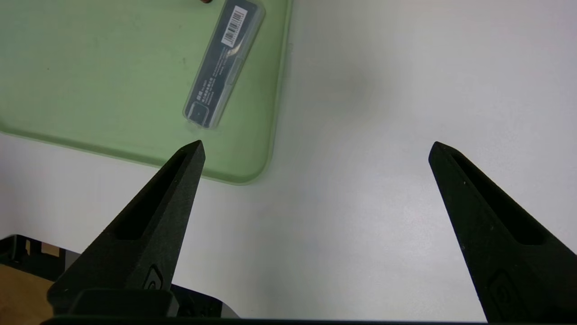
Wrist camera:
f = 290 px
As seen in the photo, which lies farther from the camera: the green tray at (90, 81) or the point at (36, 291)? The point at (36, 291)
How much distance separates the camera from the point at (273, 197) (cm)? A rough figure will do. 30 cm
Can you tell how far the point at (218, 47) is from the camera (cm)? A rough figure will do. 27 cm
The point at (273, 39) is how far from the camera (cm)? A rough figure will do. 27 cm
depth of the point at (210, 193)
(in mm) 315 mm
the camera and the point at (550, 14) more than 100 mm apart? Yep
